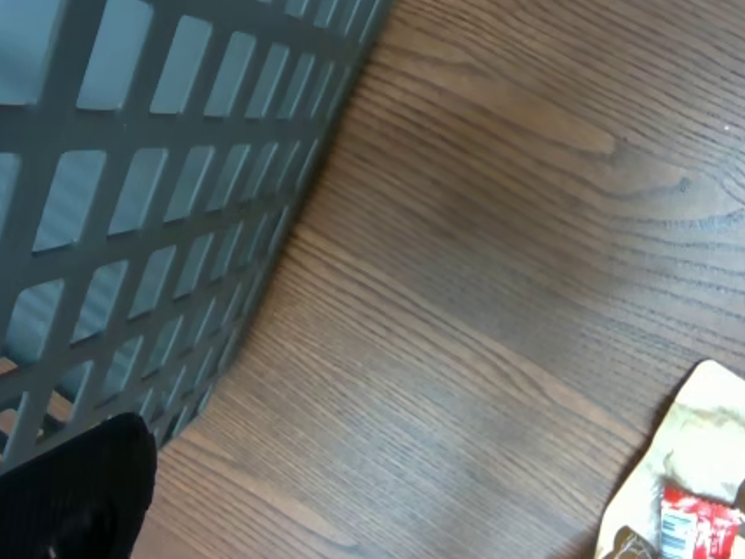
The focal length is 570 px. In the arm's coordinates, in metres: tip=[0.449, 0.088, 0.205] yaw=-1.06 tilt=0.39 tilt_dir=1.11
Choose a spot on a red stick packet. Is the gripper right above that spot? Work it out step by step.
Red stick packet: pixel (698, 521)
Spot straight below the gripper: (532, 259)
Offset right in the image: about 0.091 m
Offset up in the image: about -0.135 m
Image right, in the arm's axes = (cos(yaw), sin(yaw)) = (cos(-1.06), sin(-1.06)) = (0.489, -0.872)
Image up, in the arm's axes = (-sin(yaw), cos(yaw)) = (0.872, 0.489)
Move = offset right * image right + offset up * image up = 0.091 * (0.489, -0.872) + (-0.135) * (0.872, 0.489) = (-0.073, -0.145) m
Target = tip + move = (0.449, 0.088) + (-0.073, -0.145) = (0.376, -0.057) m
Distance to move = sqrt((-0.073)^2 + (-0.145)^2) = 0.162 m
Lined up (within 0.02 m)? 0.162 >= 0.02, so no
